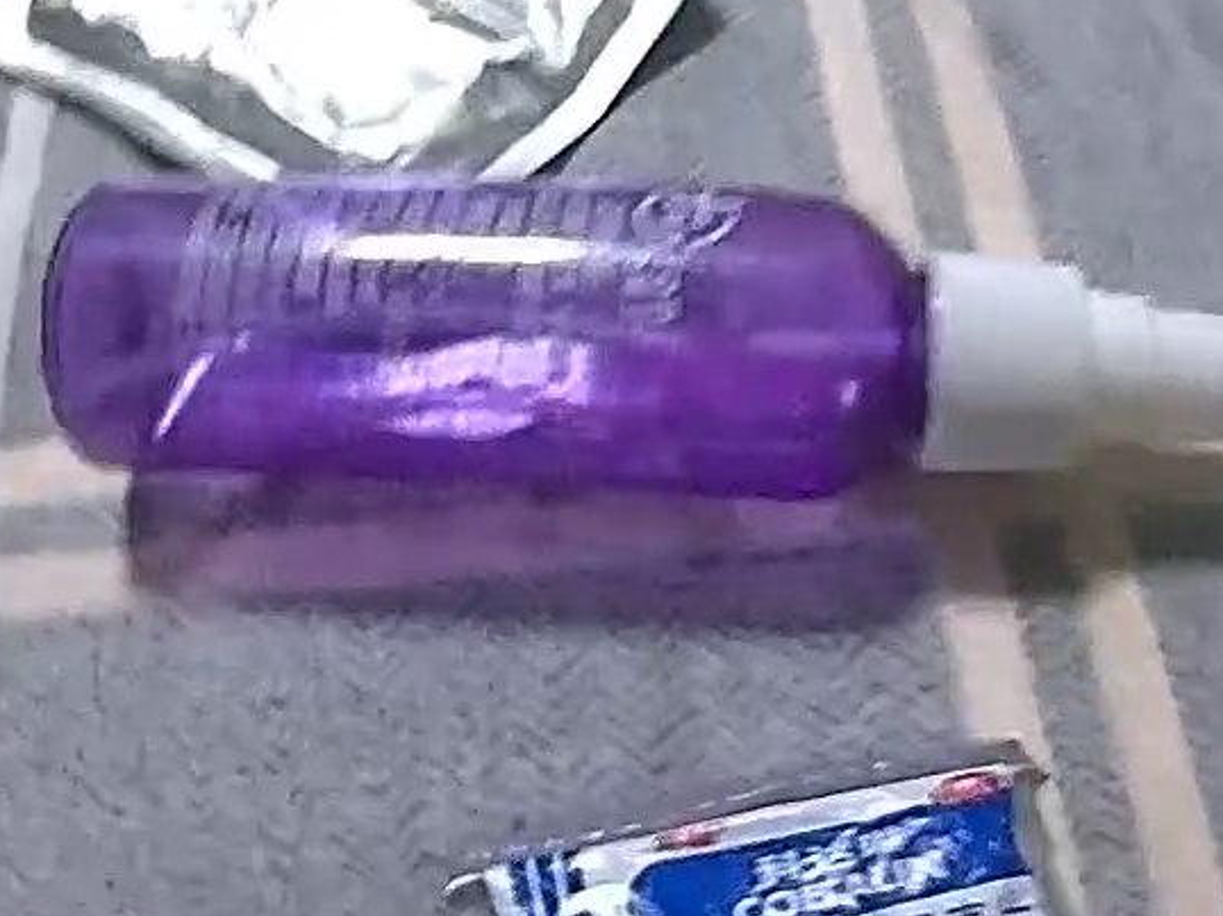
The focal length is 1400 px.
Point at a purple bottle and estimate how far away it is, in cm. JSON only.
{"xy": [355, 321], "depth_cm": 12.8}
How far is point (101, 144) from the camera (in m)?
0.17
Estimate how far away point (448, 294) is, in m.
0.13
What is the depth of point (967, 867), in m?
0.12
